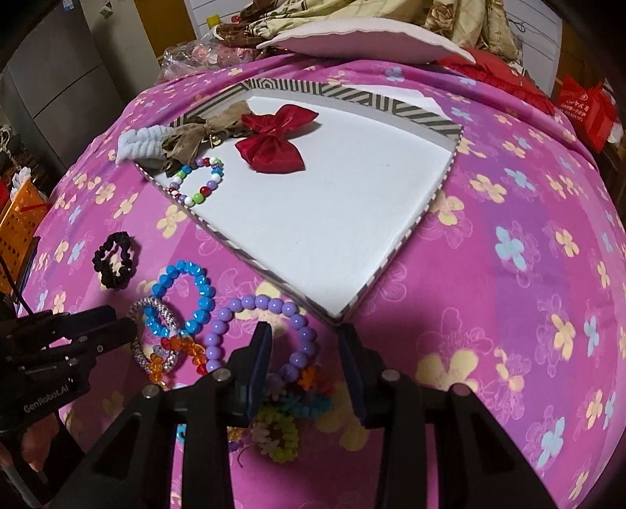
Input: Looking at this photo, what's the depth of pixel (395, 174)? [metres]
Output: About 0.188m.
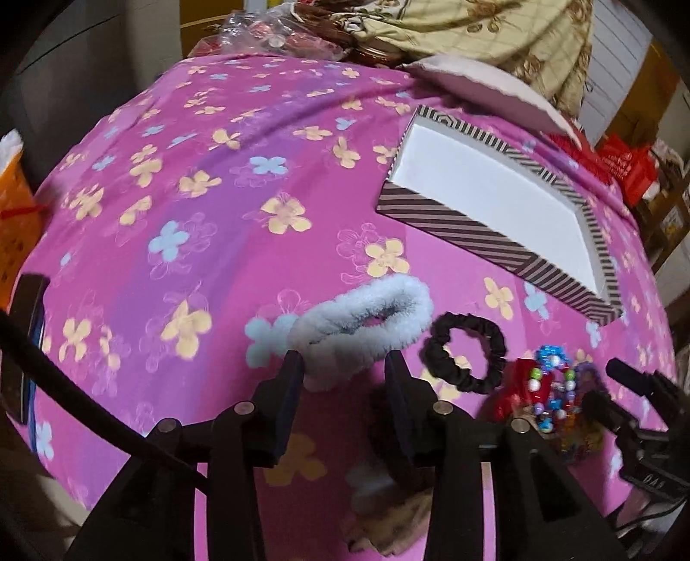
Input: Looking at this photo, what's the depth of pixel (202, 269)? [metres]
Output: About 0.179m.
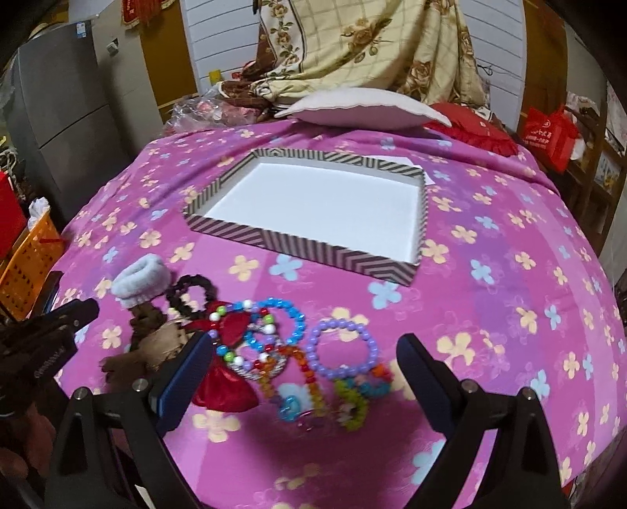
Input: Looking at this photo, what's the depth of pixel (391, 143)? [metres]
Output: About 0.482m.
